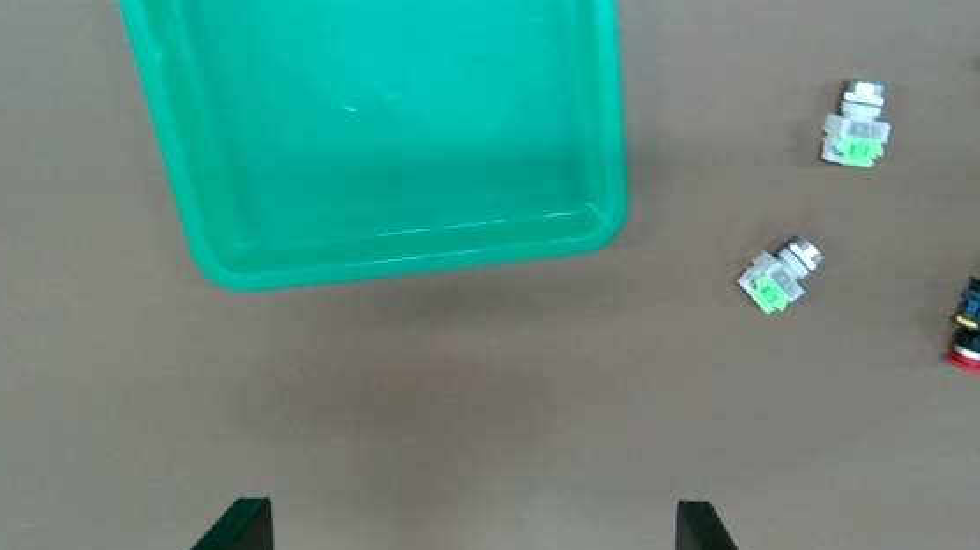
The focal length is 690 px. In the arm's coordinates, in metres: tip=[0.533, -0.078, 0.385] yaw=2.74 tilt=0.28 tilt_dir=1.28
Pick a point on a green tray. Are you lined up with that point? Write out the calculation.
Green tray: at (379, 73)
Where the gripper would land: (489, 160)
Error right in the picture ≈ -0.079 m
Error up in the picture ≈ 0.068 m
Picture right, in the arm's axes = (cos(yaw), sin(yaw)) = (cos(2.74), sin(2.74)) = (-0.920, 0.391)
Picture up, in the arm's axes = (-sin(yaw), cos(yaw)) = (-0.391, -0.920)
Move = error right × picture right + error up × picture up = -0.079 × (-0.920, 0.391) + 0.068 × (-0.391, -0.920) = (0.046, -0.093) m
New position = tip + move = (0.533, -0.078) + (0.046, -0.093) = (0.579, -0.171) m
Distance to move = √(0.046² + (-0.093)²) = 0.104 m
Lined up (within 0.02 m)? 0.104 ≥ 0.02, so no
